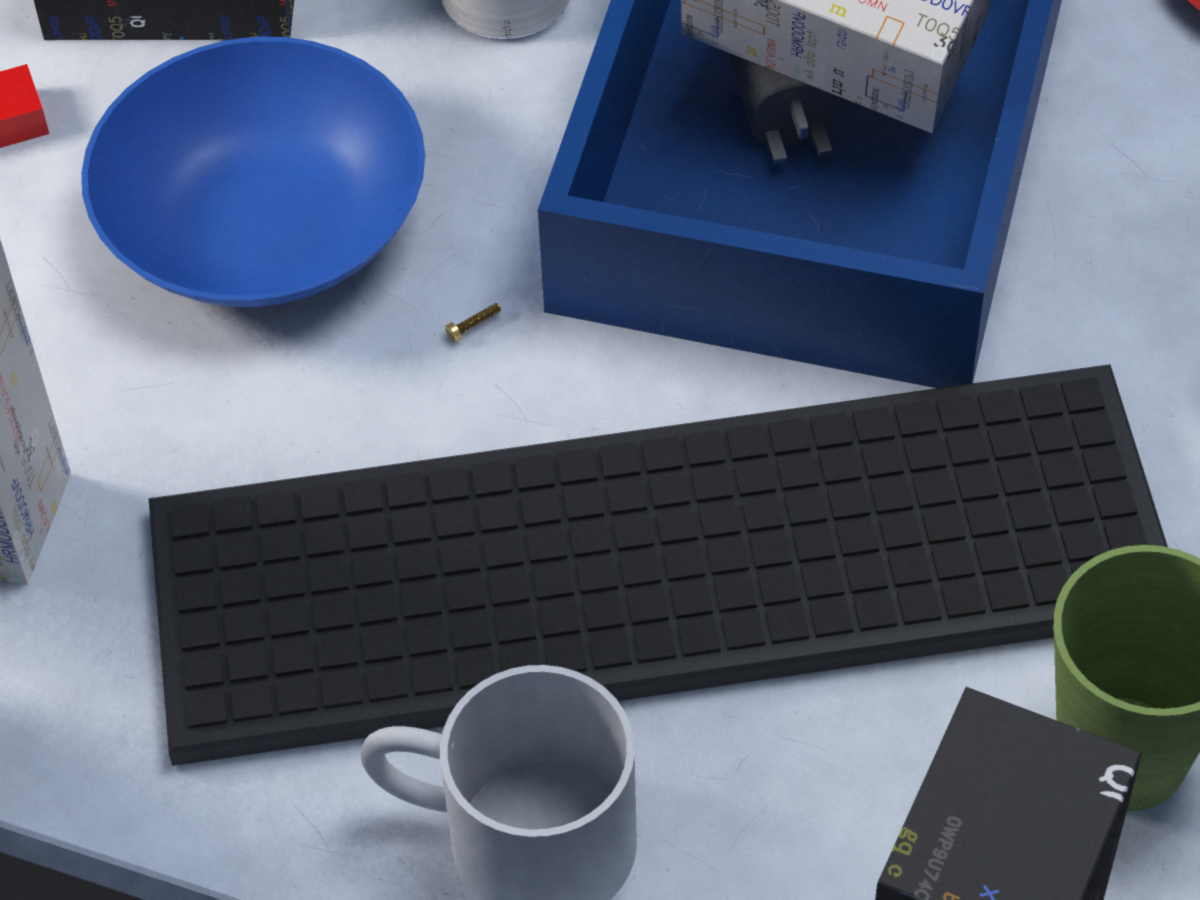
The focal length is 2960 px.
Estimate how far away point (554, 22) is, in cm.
147.7
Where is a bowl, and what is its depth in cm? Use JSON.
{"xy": [253, 170], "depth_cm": 142.1}
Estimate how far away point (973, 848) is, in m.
1.035
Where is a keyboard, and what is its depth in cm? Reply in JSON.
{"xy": [639, 558], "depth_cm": 127.5}
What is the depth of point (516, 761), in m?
1.229
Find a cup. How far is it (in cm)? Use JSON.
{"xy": [1134, 660], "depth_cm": 122.5}
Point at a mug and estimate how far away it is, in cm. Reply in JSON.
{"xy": [527, 779], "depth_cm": 122.9}
